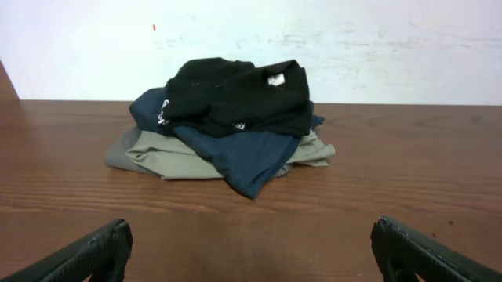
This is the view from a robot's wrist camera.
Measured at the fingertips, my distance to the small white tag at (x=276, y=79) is 35.9 cm.
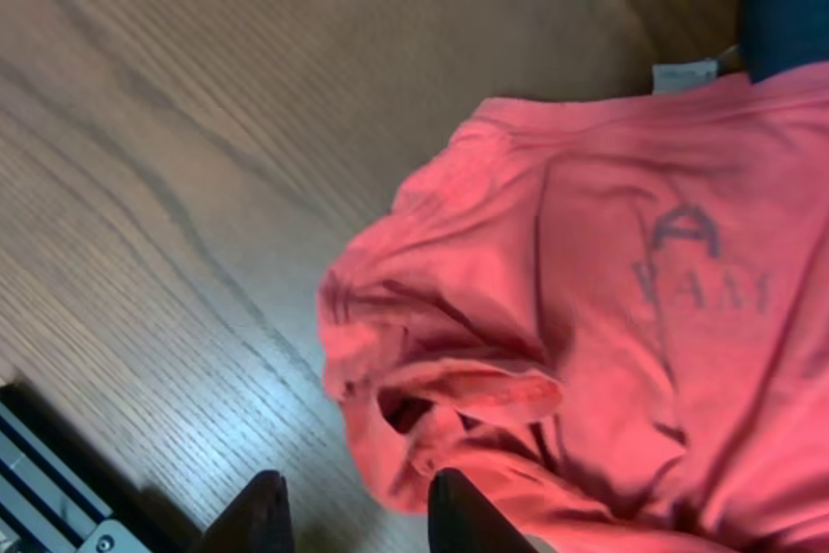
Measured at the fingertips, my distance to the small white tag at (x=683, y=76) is 30.0 cm.
